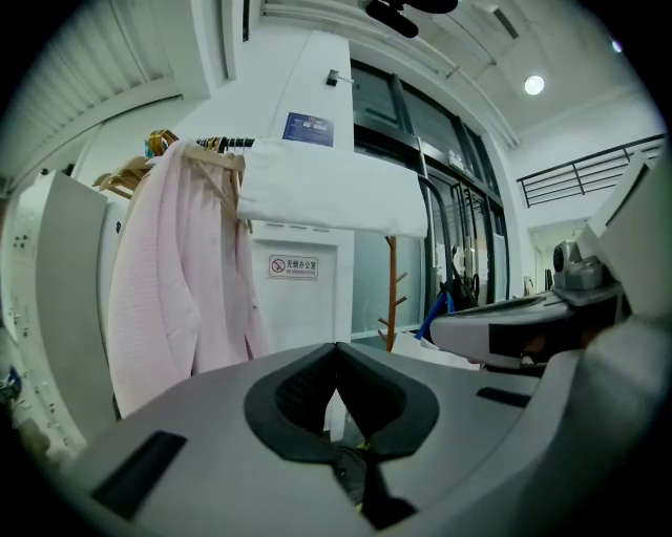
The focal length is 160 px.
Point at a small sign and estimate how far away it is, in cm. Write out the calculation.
Pixel: (292, 265)
Edges: (268, 265), (318, 269)
Apparent span = sqrt((318 - 268)^2 + (269 - 265)^2) = 50 px
Real span ≈ 25.4 cm
Distance from the camera = focal length * real span / apparent span = 160 * 25.4 / 50 = 81.3 cm
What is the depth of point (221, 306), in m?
0.25
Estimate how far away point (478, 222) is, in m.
1.80
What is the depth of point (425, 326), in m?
0.52
